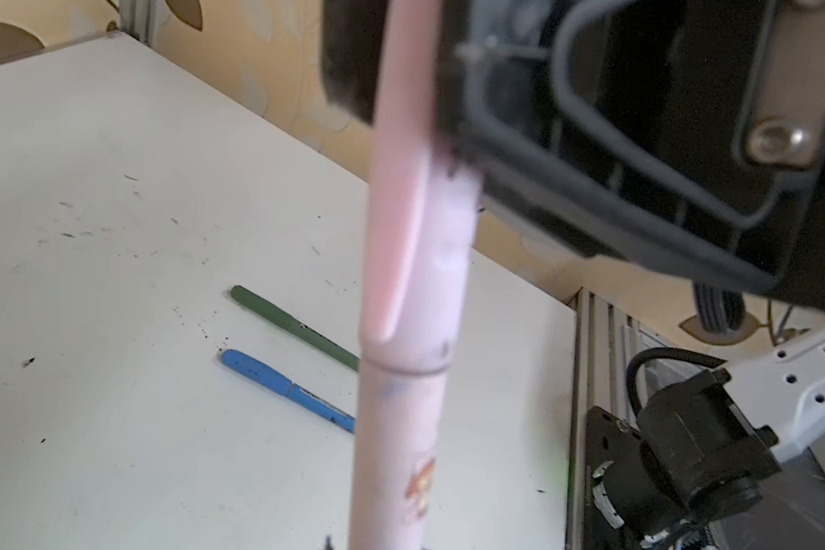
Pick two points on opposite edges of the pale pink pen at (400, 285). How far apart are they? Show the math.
True size ≈ 1.1 cm
Opposite edges: (363, 279), (463, 296)
Apparent size = √((463 - 363)² + (296 - 279)²) = 101 px
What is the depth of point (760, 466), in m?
0.35
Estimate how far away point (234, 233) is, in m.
0.51
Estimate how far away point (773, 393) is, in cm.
35.2
